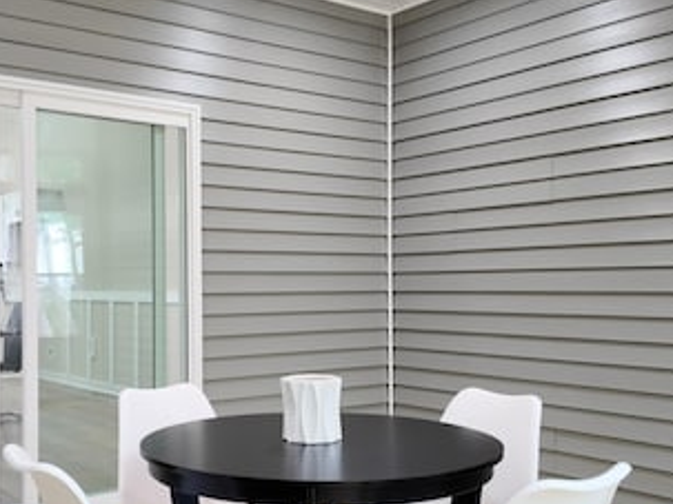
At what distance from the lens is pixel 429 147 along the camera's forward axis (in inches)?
189

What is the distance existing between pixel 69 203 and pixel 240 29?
1340mm

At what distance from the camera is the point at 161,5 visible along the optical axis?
404 cm

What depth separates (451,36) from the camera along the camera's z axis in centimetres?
469

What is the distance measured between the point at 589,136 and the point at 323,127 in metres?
1.46

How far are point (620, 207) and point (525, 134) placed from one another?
2.20 ft

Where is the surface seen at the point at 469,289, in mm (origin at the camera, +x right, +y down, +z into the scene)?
(720, 211, 4542)

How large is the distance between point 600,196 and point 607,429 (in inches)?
43.1

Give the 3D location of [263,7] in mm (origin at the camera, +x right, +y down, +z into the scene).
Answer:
(-404, -1316, 4455)

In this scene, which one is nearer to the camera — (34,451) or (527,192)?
(34,451)

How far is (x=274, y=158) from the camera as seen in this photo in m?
4.49

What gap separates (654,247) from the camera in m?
3.77

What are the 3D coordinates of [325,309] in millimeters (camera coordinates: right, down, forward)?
(-70, 335, 4690)

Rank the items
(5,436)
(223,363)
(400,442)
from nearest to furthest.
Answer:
(400,442), (5,436), (223,363)

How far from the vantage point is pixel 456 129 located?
4.66 m

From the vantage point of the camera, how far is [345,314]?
4790mm

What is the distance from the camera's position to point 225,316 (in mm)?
4253

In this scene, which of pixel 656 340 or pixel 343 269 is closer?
pixel 656 340

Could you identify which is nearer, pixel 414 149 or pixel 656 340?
pixel 656 340

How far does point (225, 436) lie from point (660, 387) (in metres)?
2.34

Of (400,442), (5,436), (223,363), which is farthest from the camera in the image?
(223,363)

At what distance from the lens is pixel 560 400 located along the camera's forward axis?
410 cm

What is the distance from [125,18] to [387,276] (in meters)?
2.14
